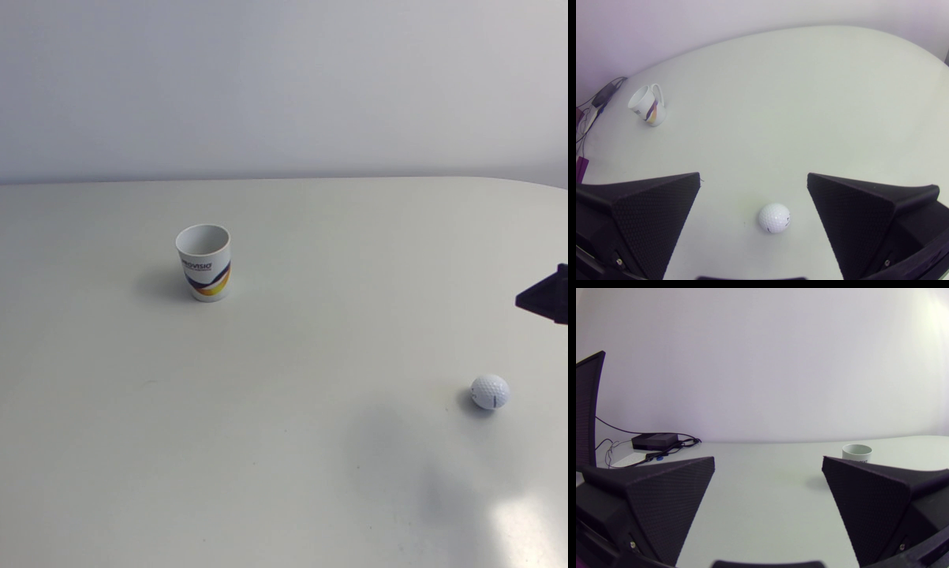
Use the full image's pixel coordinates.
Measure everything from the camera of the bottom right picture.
### For this image, determine the depth of pixel column 818, row 395. (Unit: mm)
754

### Give me the difference in range between pixel column 627, row 365 and pixel column 818, row 451, the first being farther. (Unit: mm)
124

### Depth estimate for pixel column 709, row 361, please. (Unit: mm)
762

### How far is it from pixel column 818, row 395 over to pixel column 627, row 365, in mm?
1115

### What depth would a depth sensor at the camera report for pixel column 811, row 453, in mm?
657

### Is pixel column 724, row 478 nearer the camera than pixel column 698, row 540 is?
No

### If I drew a straight line from pixel column 811, row 453 to pixel column 698, row 540, how long would it be, in mm?
510

